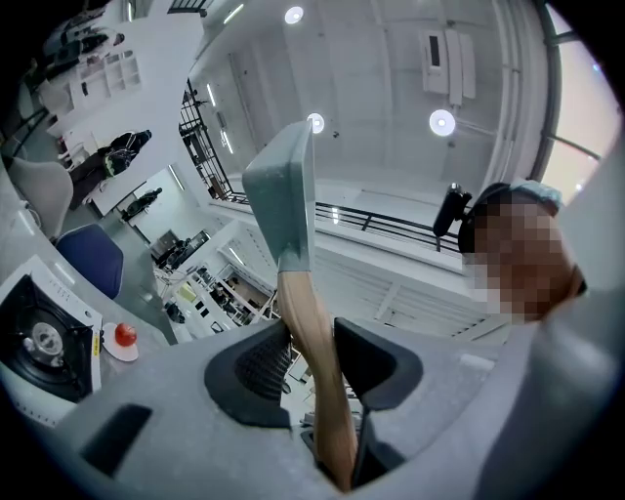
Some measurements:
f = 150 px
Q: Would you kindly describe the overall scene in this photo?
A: This is a wide, fisheye view of a bright indoor space with a high ceiling, round lights and railings. In the foreground, dark gripper jaws are around a wooden handle with a grey-green head, and a black and white stove-like appliance sits to the left next to a small red object. A person with a blurred face is on the right, and desks, chairs and other people are visible in the background.
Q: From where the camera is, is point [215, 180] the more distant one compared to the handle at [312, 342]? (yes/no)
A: yes
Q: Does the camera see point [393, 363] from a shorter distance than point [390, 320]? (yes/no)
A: yes
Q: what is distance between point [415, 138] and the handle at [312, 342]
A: I'd say 4.52 metres.
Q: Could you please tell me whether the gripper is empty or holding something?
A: Holding something
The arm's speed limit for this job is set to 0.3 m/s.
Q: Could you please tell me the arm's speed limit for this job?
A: 0.3 m/s
